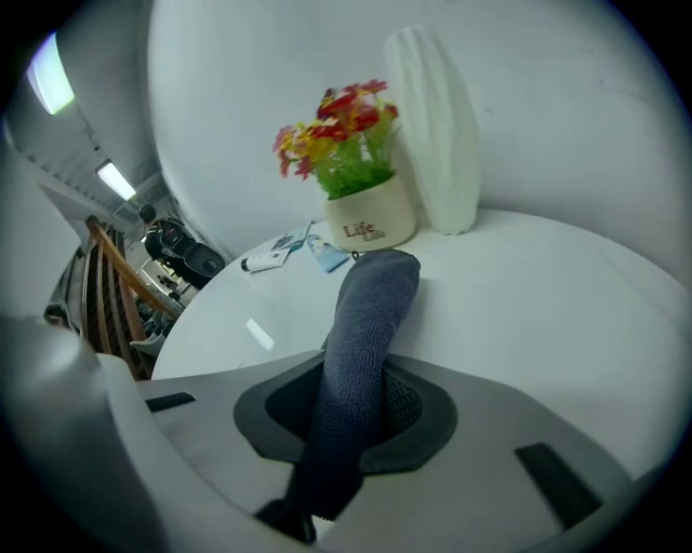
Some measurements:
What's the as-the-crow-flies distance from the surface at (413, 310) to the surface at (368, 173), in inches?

That's roughly 5.9 inches.

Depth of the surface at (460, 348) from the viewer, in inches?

Depth: 3.7 inches.

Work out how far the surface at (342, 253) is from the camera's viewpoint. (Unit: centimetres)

About 23.3 centimetres from the camera.

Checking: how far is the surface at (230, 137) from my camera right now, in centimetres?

Roughly 33.8 centimetres.

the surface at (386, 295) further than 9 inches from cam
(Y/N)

N

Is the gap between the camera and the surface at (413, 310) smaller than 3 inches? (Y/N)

N

